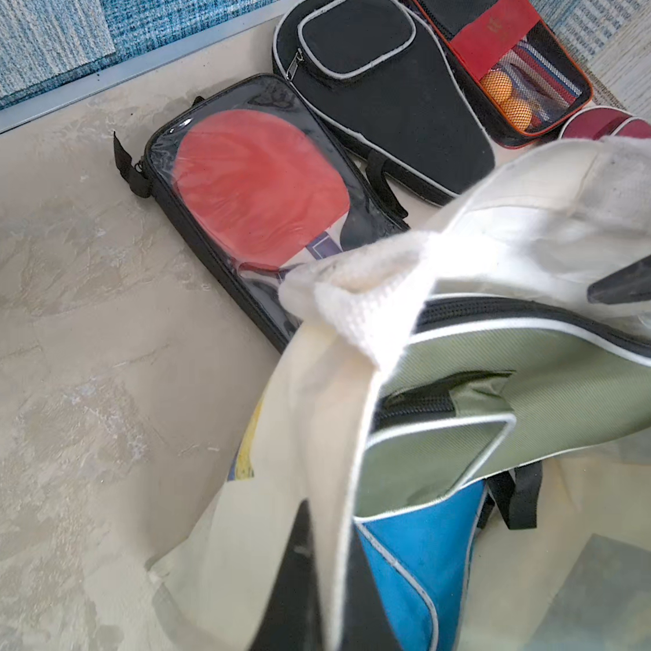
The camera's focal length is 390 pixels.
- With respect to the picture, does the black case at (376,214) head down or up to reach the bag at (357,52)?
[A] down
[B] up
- B
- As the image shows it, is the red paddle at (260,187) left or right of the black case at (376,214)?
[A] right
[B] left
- B
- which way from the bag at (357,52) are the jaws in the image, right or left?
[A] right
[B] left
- B
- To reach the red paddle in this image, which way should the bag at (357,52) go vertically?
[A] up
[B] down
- B
